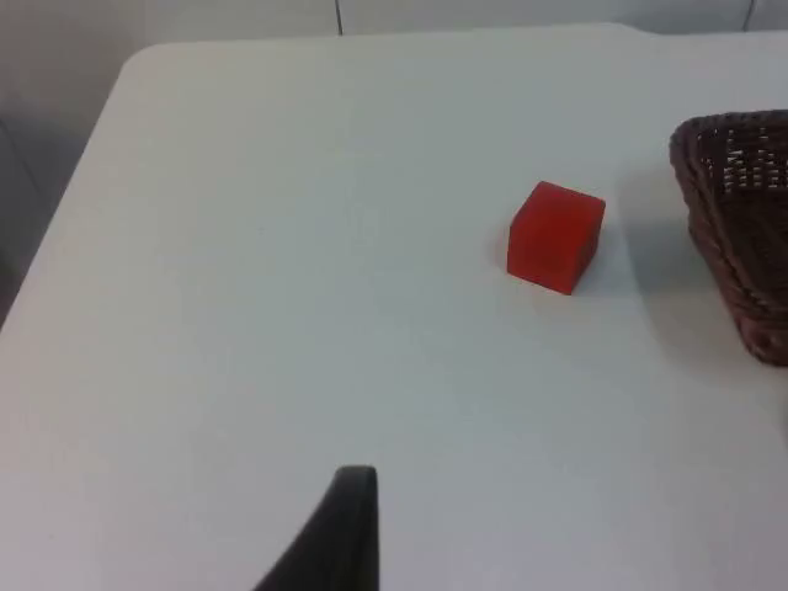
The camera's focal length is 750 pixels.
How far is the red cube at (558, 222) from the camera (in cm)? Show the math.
Actual size ≈ 6.9 cm
Endpoints: (538, 284), (570, 188)
Apparent size = √((570 - 538)² + (284 - 188)²) = 101 px
Distance from the camera = focal length · actual size / apparent size = 750 · 6.9 / 101 = 51.2 cm
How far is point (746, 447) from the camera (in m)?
0.44
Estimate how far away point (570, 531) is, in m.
0.41
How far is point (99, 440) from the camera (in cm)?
46.6
